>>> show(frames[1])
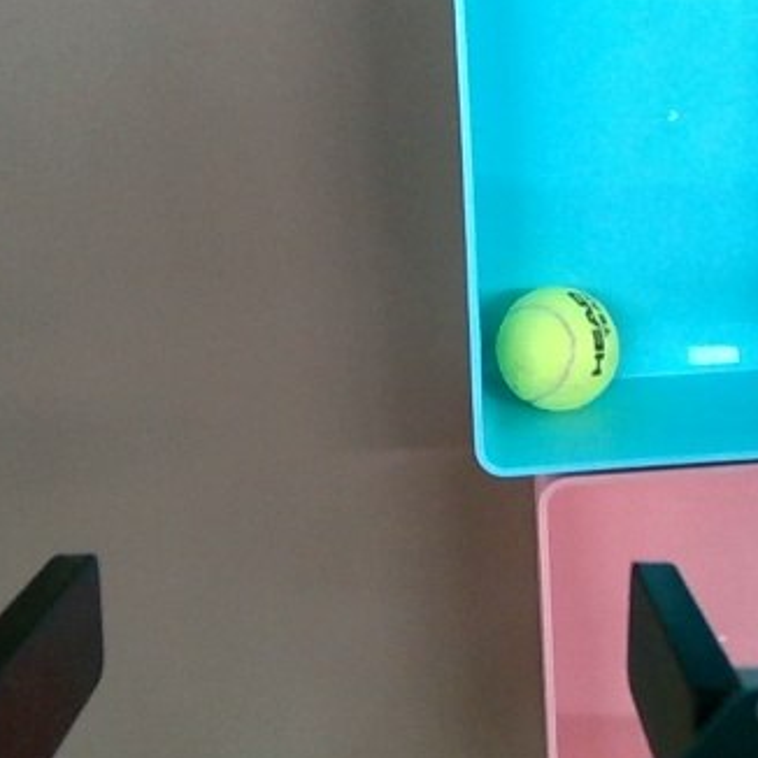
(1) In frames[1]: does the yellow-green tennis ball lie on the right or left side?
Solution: right
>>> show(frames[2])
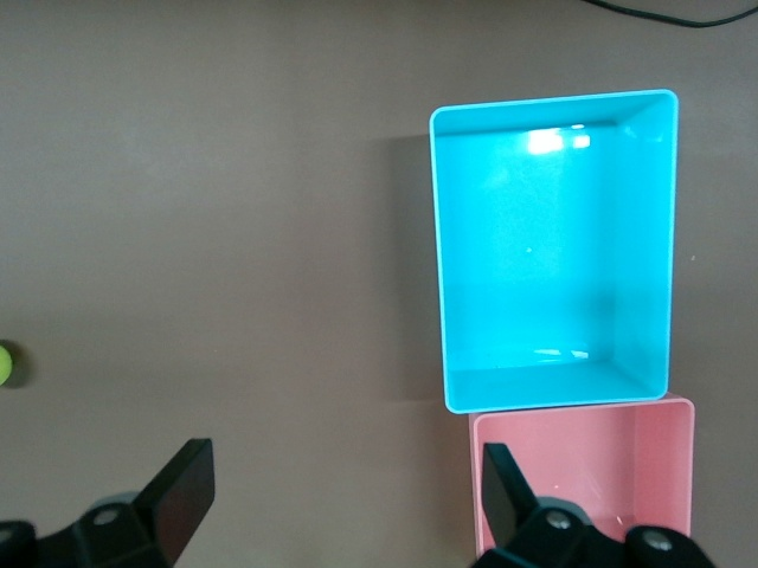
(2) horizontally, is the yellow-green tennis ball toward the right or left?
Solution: left
